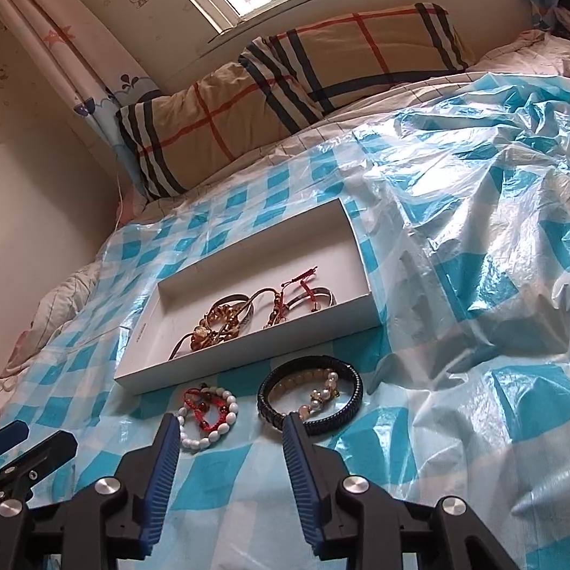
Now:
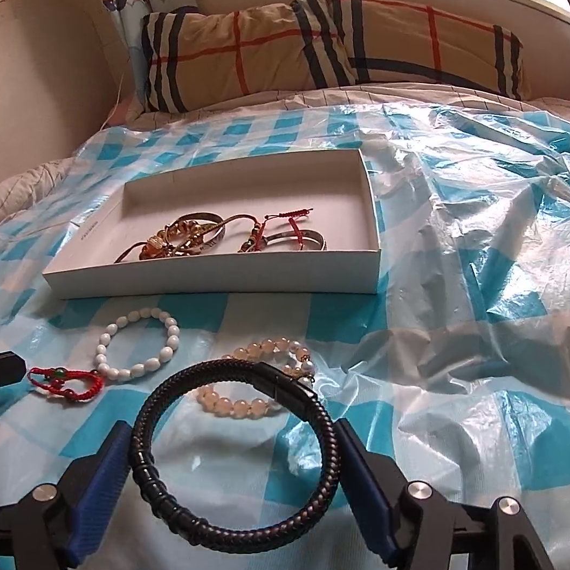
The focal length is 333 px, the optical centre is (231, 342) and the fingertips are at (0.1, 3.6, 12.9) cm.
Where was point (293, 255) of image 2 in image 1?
[311, 316]
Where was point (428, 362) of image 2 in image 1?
[430, 367]
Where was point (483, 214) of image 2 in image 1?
[449, 223]
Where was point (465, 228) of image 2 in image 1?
[435, 245]
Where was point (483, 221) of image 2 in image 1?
[450, 231]
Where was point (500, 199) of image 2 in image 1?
[462, 201]
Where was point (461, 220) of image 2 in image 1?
[432, 238]
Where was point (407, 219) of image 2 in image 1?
[391, 251]
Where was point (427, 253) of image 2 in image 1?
[410, 279]
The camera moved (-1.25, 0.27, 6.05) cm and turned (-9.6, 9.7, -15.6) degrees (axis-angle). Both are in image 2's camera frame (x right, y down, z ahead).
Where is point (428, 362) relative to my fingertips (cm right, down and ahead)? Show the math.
Same point in image 1: (430, 367)
Lens distortion: noticeable, but triangulation still works here
Corrected for the turn = (430, 367) rotated by (9.6, -9.7, 15.6) degrees = (354, 353)
Parallax in x = 354 − 428 = -74 px
Pixels from centre = 354 − 231 = 123 px
Depth = (focal length × move right − pixels from centre × move ahead) ÷ parallax = (333 × (-1.25) − 123 × 6.05) ÷ (-74) = (-416.25 − 744.15) ÷ (-74) = -1160.4 ÷ (-74) = 15.7 cm
Right of the camera ≈ 10.7 cm
Down from the camera ≈ 1.1 cm
Offset = (right, down, depth) − fingertips = (10.7, 1.1, 15.7) − (0.1, 3.6, 12.9) = (10.6, -2.5, 2.8) cm
Between the fingers? no
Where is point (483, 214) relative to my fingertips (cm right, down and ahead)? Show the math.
Same point in image 1: (449, 223)
Lens distortion: too large to triangulate
Depth ≈ 17.7 cm
Right of the camera ≈ 18.4 cm
Down from the camera ≈ -9.4 cm
Offset = (right, down, depth) − fingertips = (18.4, -9.4, 17.7) − (0.1, 3.6, 12.9) = (18.3, -13.0, 4.8) cm
Between the fingers? no
